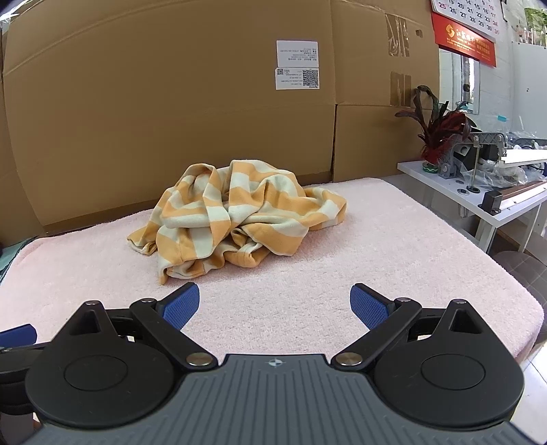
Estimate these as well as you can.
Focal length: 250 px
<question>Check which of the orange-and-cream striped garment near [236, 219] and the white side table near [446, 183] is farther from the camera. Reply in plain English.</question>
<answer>Of the orange-and-cream striped garment near [236, 219] and the white side table near [446, 183], the camera is farther from the white side table.</answer>
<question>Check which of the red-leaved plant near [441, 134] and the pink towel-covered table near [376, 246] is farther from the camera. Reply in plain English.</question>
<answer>Of the red-leaved plant near [441, 134] and the pink towel-covered table near [376, 246], the camera is farther from the red-leaved plant.</answer>
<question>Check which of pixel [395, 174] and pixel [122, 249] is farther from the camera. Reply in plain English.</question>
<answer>Of pixel [395, 174] and pixel [122, 249], the camera is farther from pixel [395, 174].</answer>
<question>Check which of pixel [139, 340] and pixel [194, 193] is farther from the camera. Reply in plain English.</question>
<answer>Of pixel [139, 340] and pixel [194, 193], the camera is farther from pixel [194, 193].</answer>
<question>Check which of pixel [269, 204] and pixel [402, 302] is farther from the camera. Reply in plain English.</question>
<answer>Of pixel [269, 204] and pixel [402, 302], the camera is farther from pixel [269, 204].</answer>
